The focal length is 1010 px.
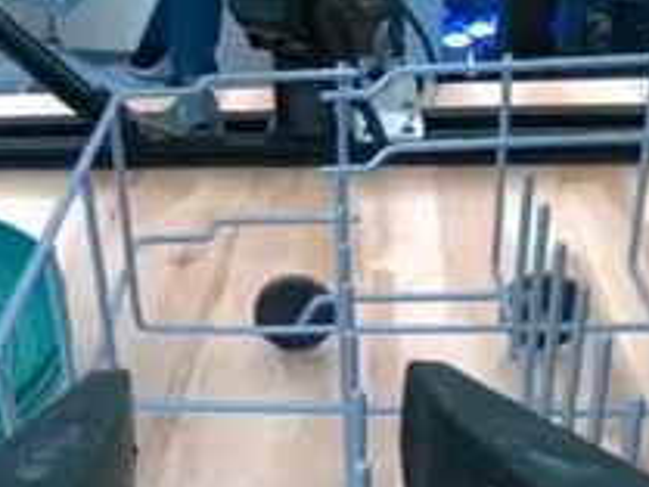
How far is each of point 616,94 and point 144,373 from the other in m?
0.515

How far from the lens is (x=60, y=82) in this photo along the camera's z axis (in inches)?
30.48

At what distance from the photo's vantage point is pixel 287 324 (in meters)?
0.561

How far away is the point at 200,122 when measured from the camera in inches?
31.71

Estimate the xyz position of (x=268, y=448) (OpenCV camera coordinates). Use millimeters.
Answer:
(-28, 97, 483)

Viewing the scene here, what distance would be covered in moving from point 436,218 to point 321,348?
17.6 cm

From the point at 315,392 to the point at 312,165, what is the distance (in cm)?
28.9

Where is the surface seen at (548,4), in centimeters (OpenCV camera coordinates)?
(60.0, -66.0, 292.9)

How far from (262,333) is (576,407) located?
0.159m

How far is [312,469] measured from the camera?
1.539ft

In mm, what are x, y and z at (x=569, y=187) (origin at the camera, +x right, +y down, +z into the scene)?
(166, -39, 741)

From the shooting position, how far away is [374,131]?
30.42 inches

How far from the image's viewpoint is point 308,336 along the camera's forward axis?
0.557 meters

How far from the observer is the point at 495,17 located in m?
2.876

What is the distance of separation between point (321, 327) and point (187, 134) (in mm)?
290

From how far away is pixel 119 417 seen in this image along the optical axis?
0.091m

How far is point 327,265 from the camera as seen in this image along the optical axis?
0.644 meters

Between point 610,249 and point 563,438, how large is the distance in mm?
586
